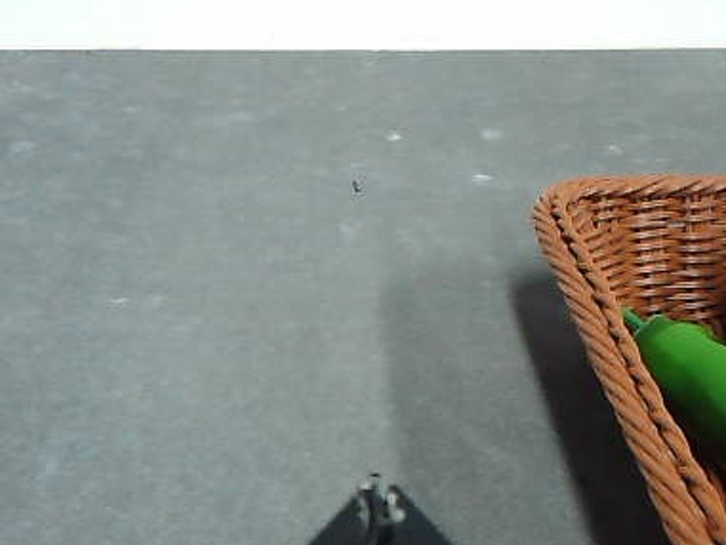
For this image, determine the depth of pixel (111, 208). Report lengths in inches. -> 18.8 inches.
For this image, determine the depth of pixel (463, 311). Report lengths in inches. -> 15.4 inches.
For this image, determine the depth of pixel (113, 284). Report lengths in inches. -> 16.1 inches.
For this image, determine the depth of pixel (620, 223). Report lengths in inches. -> 14.3 inches.
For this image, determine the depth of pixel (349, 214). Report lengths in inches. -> 18.7 inches.
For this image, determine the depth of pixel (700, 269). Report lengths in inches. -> 14.6 inches.
